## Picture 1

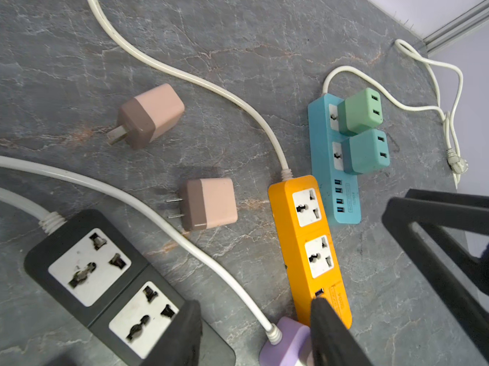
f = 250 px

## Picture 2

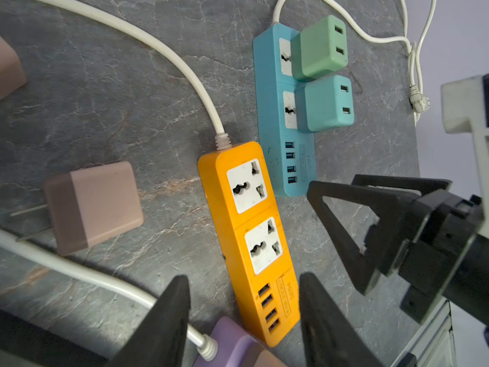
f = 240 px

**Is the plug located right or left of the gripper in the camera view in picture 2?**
right

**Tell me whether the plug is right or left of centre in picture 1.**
left

